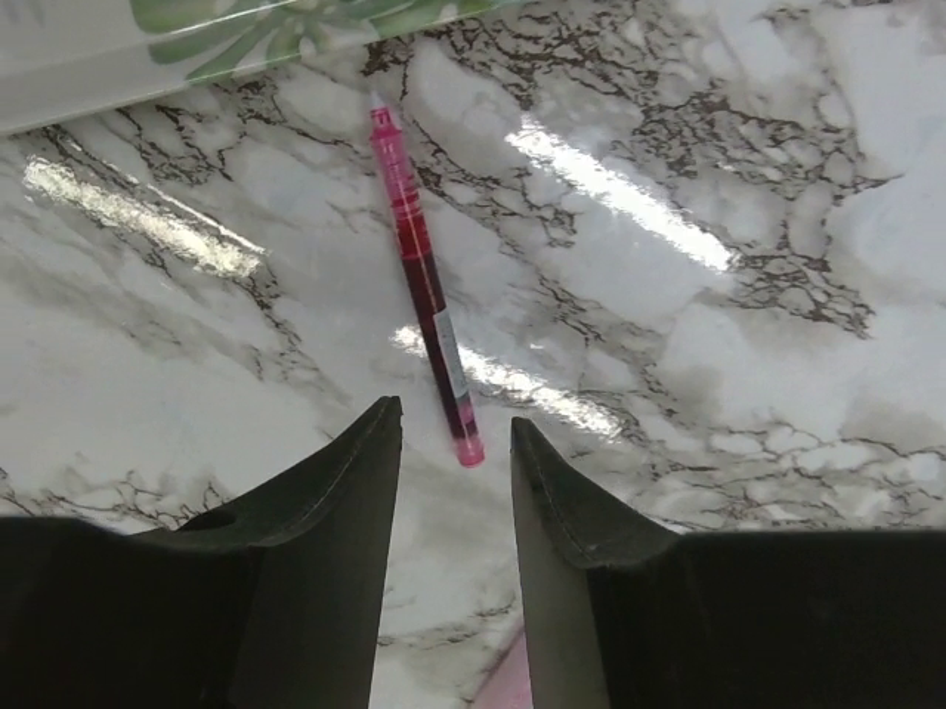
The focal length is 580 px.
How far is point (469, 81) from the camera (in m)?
0.153
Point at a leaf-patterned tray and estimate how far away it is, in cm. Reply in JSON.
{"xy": [77, 58], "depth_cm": 13.0}
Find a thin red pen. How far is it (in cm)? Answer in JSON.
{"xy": [419, 265], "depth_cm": 16.5}
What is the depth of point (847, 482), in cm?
24.4
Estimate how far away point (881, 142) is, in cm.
17.9
